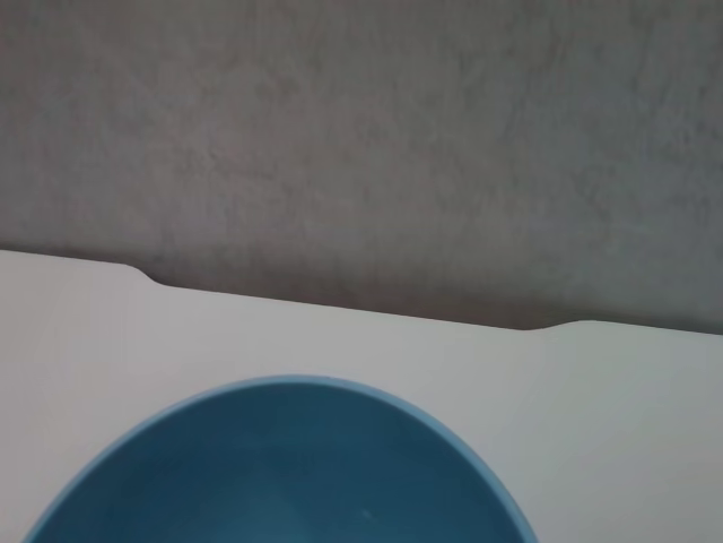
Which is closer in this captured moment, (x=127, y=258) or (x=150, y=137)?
(x=150, y=137)

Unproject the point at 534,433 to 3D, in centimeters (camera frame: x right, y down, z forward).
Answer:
(10.7, 10.4, 44.3)

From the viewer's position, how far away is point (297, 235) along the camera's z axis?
56.7 cm

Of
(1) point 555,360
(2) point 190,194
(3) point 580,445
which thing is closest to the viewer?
(3) point 580,445

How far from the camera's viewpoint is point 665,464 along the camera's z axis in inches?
16.47

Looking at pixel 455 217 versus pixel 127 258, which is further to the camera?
pixel 127 258

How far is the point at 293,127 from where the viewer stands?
0.51 meters

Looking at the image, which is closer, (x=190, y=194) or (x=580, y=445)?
(x=580, y=445)

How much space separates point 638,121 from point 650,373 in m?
0.17

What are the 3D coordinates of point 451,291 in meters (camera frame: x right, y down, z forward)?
(0.068, 0.015, 0.561)

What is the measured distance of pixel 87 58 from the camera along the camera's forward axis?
52.8 centimetres

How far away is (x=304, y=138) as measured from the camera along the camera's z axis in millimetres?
514

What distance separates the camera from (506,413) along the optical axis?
45.8 cm

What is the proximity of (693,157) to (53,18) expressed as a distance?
469 millimetres

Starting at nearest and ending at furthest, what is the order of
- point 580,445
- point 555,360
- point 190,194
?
1. point 580,445
2. point 555,360
3. point 190,194

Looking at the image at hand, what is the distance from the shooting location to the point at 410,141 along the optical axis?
0.49 m

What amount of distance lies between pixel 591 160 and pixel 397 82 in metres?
0.14

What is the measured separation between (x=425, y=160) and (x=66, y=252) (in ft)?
1.20

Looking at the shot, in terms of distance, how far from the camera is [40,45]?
53.5 cm

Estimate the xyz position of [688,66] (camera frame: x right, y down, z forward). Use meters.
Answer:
(0.196, -0.127, 0.424)

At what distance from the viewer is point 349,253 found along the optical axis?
1.853ft

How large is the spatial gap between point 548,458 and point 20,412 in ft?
1.17

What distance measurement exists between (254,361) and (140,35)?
254 millimetres
